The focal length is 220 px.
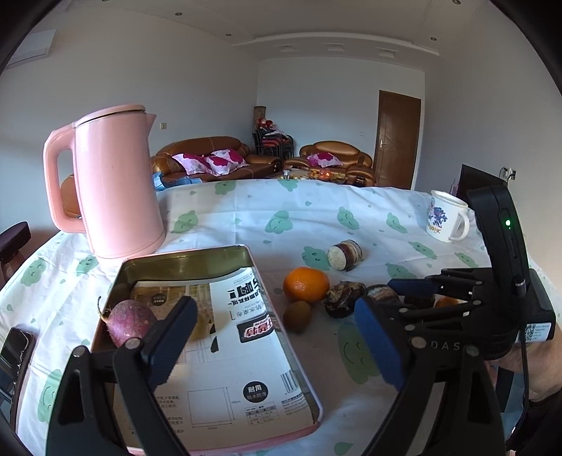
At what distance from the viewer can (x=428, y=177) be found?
2.945m

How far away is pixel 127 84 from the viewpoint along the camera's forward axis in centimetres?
153.4

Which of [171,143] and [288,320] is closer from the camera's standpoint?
[288,320]

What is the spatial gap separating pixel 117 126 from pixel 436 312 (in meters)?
0.385

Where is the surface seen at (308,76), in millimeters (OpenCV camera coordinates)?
(682, -3369, 3434)

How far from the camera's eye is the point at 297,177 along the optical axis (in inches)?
82.88

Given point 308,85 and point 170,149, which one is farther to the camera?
point 308,85

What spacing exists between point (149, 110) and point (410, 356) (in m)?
3.020

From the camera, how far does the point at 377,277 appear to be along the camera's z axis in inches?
10.48

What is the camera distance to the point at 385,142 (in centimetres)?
350.7

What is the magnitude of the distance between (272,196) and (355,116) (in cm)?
416.4

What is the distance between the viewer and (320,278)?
208 mm

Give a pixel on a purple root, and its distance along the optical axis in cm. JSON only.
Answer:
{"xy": [128, 324], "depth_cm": 12.5}

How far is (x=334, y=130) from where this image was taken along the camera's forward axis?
148.60 inches

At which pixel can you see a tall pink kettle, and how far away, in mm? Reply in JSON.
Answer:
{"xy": [112, 182], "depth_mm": 221}

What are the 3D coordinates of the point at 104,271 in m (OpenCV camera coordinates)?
(-0.253, 0.047, 0.243)

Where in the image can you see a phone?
[13, 354]

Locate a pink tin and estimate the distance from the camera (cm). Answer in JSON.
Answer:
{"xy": [246, 252], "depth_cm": 23.6}

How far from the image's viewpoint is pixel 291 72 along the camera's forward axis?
3.500 meters

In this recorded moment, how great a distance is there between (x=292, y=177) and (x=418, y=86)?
141.81 inches

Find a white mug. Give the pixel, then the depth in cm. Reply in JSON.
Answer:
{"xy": [446, 221], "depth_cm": 35.1}

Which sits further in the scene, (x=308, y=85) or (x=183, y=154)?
(x=308, y=85)
